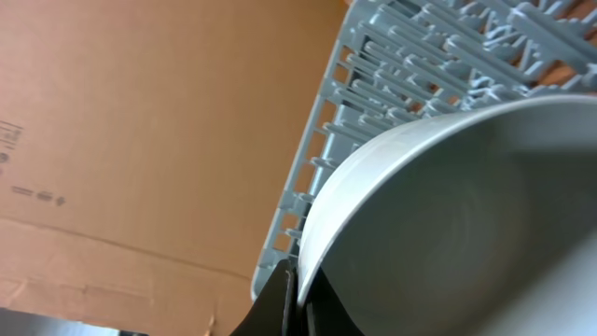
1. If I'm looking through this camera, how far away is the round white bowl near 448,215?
125 millimeters
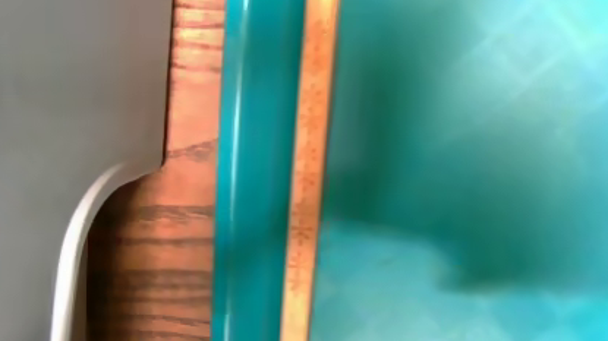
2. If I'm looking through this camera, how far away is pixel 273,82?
103 millimeters
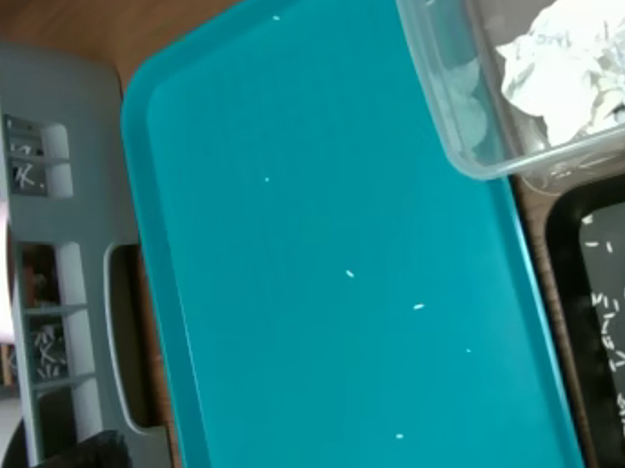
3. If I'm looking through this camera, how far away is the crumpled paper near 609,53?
272 millimeters
